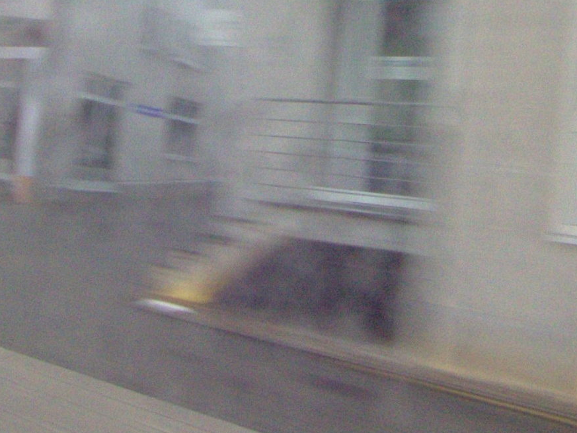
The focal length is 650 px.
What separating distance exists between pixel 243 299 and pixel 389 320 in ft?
5.61

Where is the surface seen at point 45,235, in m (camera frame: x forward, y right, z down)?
(9.18, -3.51, 0.26)

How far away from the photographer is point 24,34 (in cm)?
1279

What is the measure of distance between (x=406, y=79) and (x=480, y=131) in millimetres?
2475

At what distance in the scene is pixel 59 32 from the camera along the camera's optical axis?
507 inches

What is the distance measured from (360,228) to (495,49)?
1.81m

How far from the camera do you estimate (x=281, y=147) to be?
803 centimetres

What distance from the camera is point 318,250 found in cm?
784

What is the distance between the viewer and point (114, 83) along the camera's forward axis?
48.6 ft

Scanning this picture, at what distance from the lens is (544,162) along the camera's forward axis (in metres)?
5.01

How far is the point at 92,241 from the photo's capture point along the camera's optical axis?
9148 millimetres

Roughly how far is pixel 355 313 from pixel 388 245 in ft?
7.04

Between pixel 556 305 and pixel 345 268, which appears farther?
pixel 345 268

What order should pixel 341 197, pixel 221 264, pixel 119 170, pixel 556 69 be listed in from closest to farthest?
pixel 556 69, pixel 221 264, pixel 341 197, pixel 119 170

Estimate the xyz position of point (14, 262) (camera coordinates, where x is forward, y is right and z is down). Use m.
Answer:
(7.21, -3.12, 0.51)

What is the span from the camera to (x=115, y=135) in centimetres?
1537

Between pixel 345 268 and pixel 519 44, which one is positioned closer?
pixel 519 44

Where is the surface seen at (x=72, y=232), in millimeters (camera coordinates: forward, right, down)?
(9796, -3328, 237)

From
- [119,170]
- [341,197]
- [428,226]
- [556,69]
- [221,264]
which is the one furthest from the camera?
[119,170]

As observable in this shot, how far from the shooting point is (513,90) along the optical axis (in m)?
5.08

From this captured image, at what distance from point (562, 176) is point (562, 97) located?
1.81 feet

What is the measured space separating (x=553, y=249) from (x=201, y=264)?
3204mm

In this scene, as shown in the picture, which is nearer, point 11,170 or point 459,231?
point 459,231
